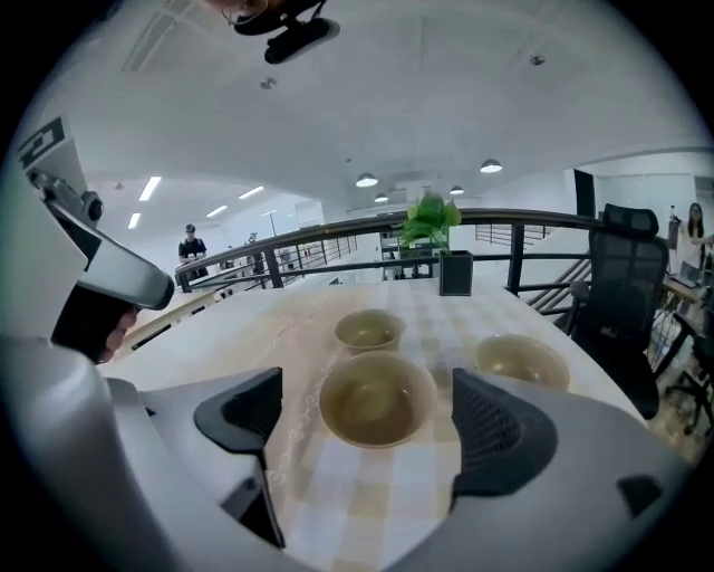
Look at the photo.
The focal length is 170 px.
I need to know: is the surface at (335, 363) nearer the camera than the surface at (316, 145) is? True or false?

true

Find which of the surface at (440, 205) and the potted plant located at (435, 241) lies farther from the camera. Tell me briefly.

The potted plant located at (435, 241).

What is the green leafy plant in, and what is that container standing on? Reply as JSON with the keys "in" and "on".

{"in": "dark pot", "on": "table"}

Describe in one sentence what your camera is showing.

A gripper's open jaws face three beige bowls on a table with a checked cloth, with a potted plant, a railing, an office chair and a few people in a bright indoor space beyond.

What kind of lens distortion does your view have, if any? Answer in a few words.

Strong fisheye distortion, dark corners

